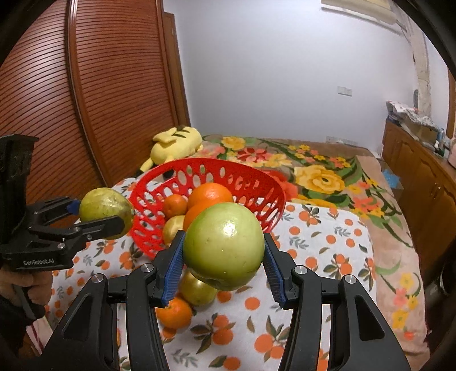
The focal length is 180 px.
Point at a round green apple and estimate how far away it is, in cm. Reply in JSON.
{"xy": [224, 247], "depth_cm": 8.5}
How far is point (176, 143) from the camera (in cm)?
102.1
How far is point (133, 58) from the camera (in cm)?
72.5
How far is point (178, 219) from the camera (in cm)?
26.2
